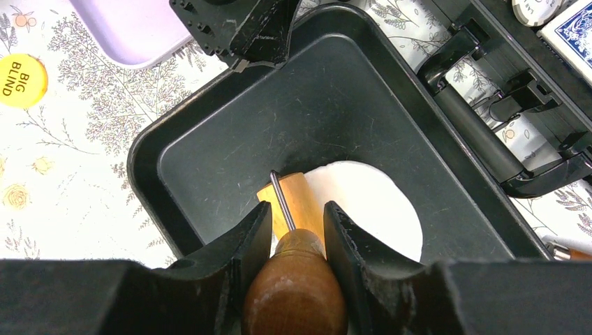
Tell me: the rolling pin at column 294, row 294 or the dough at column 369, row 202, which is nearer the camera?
The rolling pin.

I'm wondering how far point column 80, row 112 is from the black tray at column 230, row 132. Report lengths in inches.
5.7 inches.

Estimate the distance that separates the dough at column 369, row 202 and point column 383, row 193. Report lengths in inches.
0.5 inches.

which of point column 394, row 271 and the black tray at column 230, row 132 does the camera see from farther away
The black tray at column 230, row 132.

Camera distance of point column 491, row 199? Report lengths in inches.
9.2 inches.

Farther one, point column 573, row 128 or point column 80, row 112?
Point column 80, row 112.

